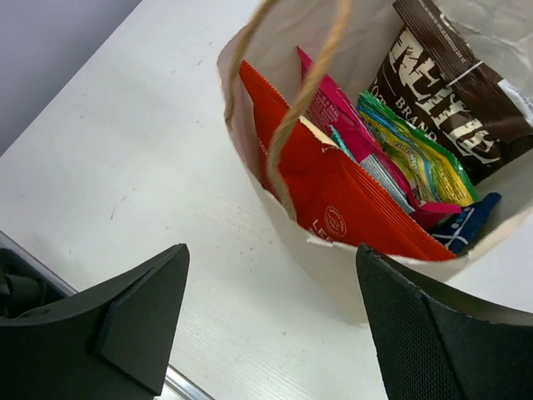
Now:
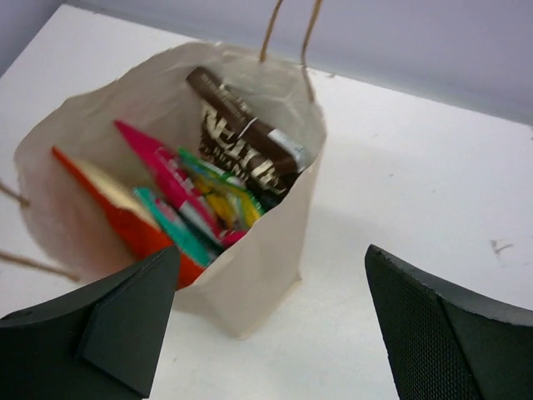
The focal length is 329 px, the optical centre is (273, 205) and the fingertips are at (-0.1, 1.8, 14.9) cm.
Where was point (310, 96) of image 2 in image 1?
out of view
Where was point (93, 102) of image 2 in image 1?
[295, 13]
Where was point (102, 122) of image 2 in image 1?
[289, 44]
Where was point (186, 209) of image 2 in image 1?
[372, 164]
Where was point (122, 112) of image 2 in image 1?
[310, 36]
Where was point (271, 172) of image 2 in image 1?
[482, 136]
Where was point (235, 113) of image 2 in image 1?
[455, 52]
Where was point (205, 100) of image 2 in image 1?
[411, 33]
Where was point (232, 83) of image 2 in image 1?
[448, 15]
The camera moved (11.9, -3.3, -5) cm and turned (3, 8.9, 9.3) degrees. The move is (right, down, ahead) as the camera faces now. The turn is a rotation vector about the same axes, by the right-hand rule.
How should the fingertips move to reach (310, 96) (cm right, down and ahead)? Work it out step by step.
In image 1: out of view, so can't triangulate
Depth by eye ≈ 31.2 cm
Right of the camera = (x − centre x) × depth ÷ focal length = (310 − 273) × 31.2 ÷ 329 = 3.5 cm
Down from the camera = (y − centre y) × depth ÷ focal length = (96 − 205) × 31.2 ÷ 329 = -10.3 cm
Offset = (right, down, depth) − fingertips = (3.5, -10.3, 31.2) − (-0.1, 1.8, 14.9) = (3.6, -12.1, 16.3) cm
Would the fingertips close on that exact spot? no
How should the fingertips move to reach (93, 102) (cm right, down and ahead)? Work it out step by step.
In image 1: (295, 13)
Lens distortion: small
Without the rotation = (295, 13) rotated by (-3, -8.9, -9.3) degrees = (215, 37)
Shift in x = 215 − 93 = 122 px
Pixels from centre = 215 − 273 = -58 px
Depth = (focal length × move right − pixels from centre × move ahead) ÷ shift = (329 × 11.9 − (-58) × (-5)) ÷ 122 = (3915.1 − 290) ÷ 122 = 3625.1 ÷ 122 = 29.7 cm
Right of the camera ≈ -16.4 cm
Down from the camera ≈ -9.5 cm
Offset = (right, down, depth) − fingertips = (-16.4, -9.5, 29.7) − (-0.1, 1.8, 14.9) = (-16.3, -11.3, 14.8) cm
Would the fingertips close on that exact spot? no
